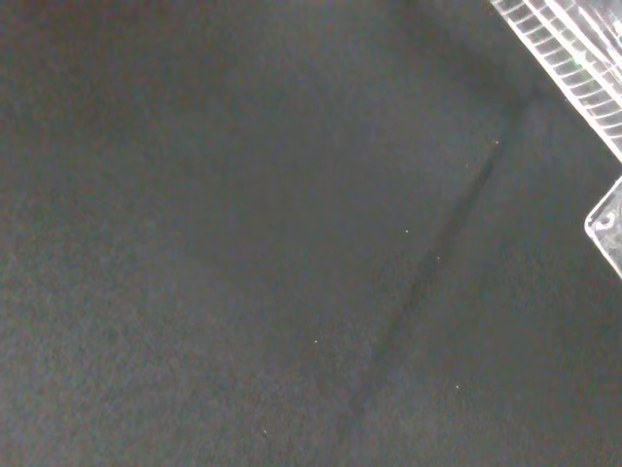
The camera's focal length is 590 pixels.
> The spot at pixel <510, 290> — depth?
0.286 metres.
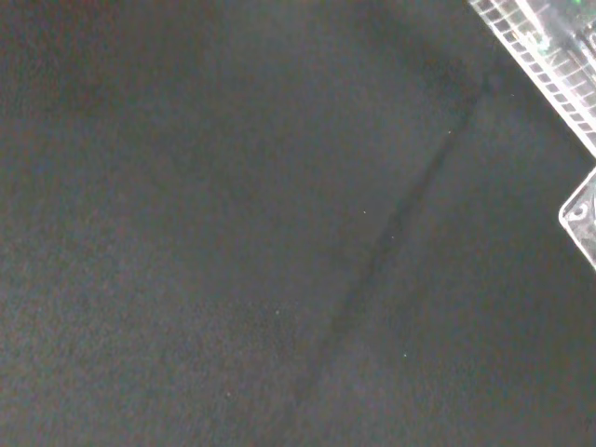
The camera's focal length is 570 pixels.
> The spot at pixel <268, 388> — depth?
0.273 metres.
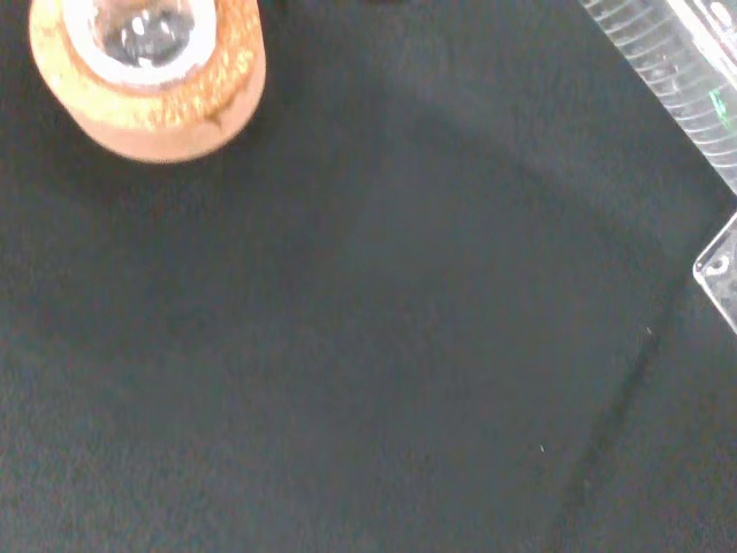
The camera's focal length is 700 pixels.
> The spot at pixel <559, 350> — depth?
0.269 metres.
